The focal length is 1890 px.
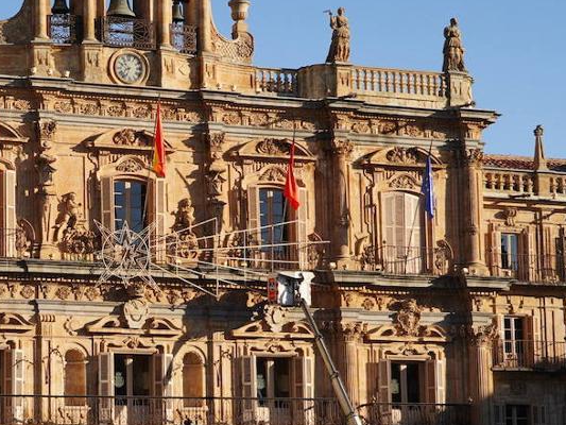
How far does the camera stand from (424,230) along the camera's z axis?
211 ft

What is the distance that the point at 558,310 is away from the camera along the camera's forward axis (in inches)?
2676

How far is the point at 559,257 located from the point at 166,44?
16926 millimetres

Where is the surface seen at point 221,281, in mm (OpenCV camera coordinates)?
(-1973, 2197, 60583)

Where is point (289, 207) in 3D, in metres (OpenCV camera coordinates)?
(0.21, -0.16, 62.26)

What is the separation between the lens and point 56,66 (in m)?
60.3

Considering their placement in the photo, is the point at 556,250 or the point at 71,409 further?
the point at 556,250

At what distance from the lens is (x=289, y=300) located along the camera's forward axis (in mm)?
58978

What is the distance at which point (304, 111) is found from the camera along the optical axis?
63.1m

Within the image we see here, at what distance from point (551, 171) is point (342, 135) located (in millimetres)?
10394

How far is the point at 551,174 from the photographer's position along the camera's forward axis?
6899 cm

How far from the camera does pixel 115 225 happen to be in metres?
60.0

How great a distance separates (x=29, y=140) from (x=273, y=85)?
29.7 ft

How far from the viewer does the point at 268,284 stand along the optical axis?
60879 millimetres

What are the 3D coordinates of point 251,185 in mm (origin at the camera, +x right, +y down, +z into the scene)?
(-1043, -887, 61927)

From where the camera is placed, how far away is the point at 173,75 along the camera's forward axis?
61.6 meters

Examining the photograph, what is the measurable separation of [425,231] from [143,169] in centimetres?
1017

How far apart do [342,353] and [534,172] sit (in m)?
11.5

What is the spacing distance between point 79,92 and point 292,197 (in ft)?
25.2
